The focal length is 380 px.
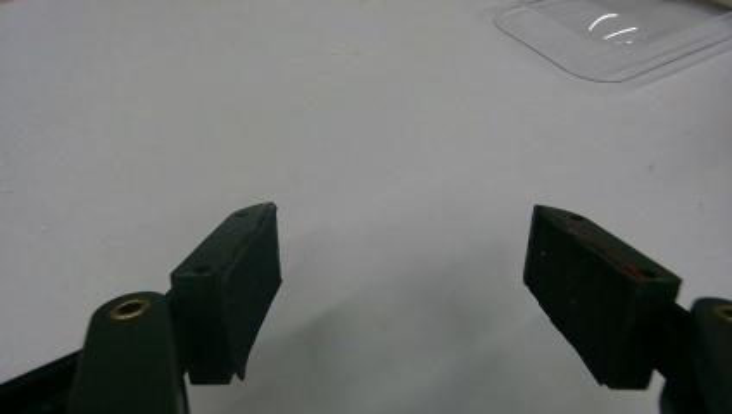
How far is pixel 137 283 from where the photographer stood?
15.6 cm

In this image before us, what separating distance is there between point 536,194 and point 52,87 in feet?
1.045

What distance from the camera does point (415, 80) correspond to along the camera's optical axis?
0.887 feet

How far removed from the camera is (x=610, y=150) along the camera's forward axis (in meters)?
0.222

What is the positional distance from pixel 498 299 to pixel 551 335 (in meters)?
0.025

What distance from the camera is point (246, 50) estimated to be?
0.970ft

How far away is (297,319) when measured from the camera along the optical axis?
15.7cm

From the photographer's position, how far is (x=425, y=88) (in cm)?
26.3

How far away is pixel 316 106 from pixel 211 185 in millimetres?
91

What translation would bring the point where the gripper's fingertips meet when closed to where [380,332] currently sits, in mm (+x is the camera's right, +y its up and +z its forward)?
(-3, -45, 45)

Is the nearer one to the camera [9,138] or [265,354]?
[265,354]

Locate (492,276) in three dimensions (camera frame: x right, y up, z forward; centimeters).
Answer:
(5.9, -3.2, 17.4)

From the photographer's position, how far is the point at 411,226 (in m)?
0.191

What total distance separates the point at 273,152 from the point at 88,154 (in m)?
0.102

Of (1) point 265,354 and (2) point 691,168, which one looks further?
(2) point 691,168

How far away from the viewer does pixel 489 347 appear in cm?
15.4

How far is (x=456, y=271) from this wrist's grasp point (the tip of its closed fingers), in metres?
0.074

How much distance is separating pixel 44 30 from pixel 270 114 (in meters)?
0.225

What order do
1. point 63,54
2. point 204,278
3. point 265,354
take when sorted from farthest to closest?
point 63,54 → point 265,354 → point 204,278

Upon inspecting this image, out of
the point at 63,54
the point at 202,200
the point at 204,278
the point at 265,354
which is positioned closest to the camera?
the point at 204,278

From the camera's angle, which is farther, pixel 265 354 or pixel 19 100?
pixel 19 100

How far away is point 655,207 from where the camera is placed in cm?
19.6

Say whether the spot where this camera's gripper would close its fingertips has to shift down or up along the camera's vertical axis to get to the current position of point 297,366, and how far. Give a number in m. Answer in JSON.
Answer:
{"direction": "down", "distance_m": 0.052}

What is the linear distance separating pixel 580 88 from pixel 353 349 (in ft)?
0.773

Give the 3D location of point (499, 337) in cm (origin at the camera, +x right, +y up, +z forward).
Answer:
(5.6, -5.5, 15.7)

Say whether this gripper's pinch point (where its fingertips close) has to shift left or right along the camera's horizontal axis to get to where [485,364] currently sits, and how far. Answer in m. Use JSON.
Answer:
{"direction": "right", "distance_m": 0.038}

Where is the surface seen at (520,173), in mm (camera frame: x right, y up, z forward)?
(88, 19, 213)
